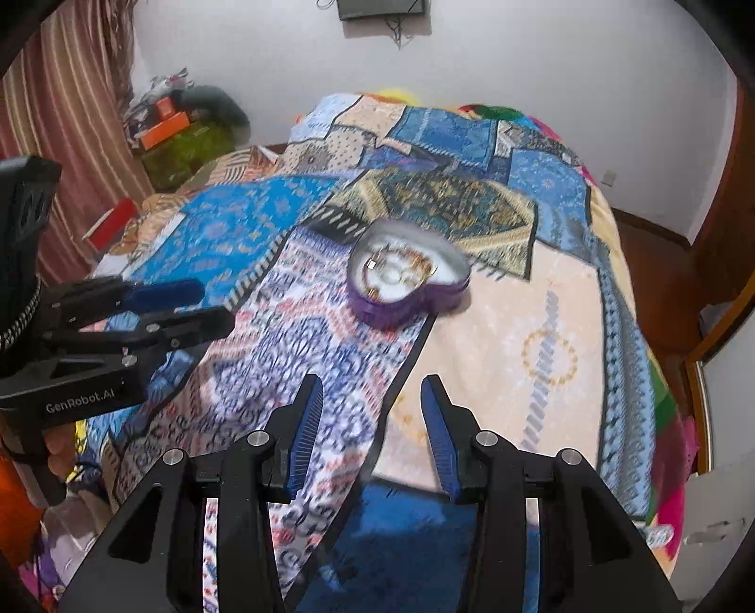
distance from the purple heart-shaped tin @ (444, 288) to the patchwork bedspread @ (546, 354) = 4 in
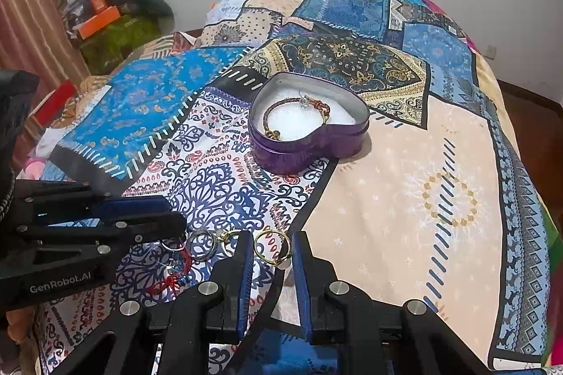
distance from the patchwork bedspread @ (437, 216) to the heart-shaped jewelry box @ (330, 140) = 4 in
